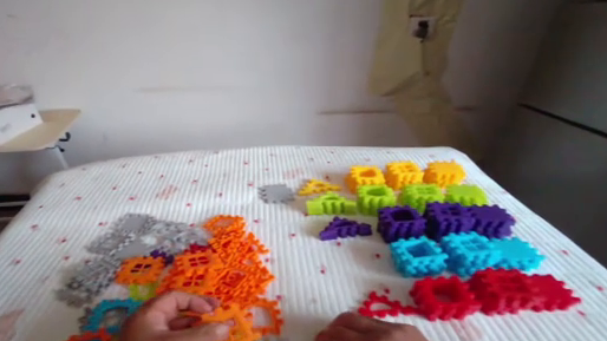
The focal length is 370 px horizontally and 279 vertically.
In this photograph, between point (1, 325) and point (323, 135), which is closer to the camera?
point (1, 325)

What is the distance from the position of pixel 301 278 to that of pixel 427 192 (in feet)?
0.88

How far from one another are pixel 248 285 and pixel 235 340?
105 mm

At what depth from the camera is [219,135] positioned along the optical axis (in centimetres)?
149.3

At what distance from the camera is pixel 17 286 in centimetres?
42.9

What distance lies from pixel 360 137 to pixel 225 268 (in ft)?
3.89

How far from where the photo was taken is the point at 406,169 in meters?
0.66

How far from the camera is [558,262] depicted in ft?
1.67

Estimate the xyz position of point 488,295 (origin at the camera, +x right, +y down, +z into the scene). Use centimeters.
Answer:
(19.0, 17.2, 41.1)

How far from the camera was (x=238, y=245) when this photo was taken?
503 millimetres

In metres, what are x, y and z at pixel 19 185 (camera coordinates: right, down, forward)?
(-1.281, 0.089, 1.548)

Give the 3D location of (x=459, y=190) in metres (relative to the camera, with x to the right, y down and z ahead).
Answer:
(0.241, 0.041, 0.612)

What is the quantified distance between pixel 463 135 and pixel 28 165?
5.948ft

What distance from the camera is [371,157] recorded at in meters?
0.77

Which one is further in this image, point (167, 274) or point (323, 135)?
point (323, 135)

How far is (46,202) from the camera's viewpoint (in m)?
0.60

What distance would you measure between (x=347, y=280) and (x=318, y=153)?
0.40 metres

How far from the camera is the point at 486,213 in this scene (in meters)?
0.55

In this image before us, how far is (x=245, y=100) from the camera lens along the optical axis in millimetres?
1432

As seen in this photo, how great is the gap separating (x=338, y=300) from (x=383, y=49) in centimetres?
118.5
